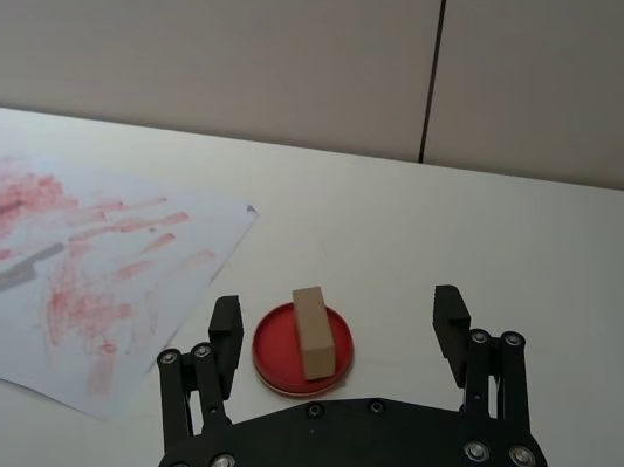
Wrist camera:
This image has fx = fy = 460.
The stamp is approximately 19 mm in width.
